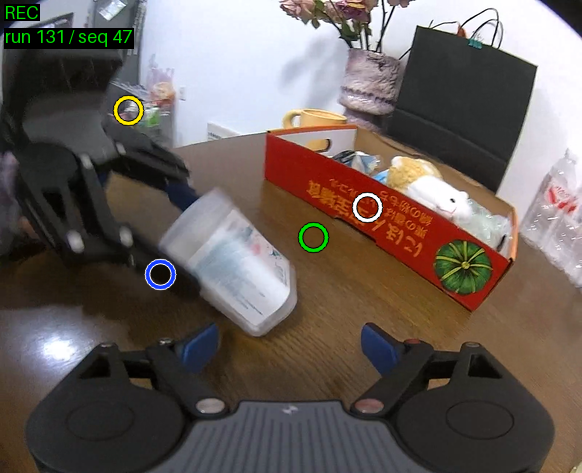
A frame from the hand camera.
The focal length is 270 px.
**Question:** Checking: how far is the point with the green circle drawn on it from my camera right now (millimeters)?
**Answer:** 286 millimetres

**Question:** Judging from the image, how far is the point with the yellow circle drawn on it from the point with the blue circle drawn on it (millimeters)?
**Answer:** 1901 millimetres

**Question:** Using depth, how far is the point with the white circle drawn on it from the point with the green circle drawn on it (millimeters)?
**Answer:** 66 millimetres

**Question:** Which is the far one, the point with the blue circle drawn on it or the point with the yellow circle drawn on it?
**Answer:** the point with the yellow circle drawn on it

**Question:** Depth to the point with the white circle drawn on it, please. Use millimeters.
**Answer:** 274 millimetres

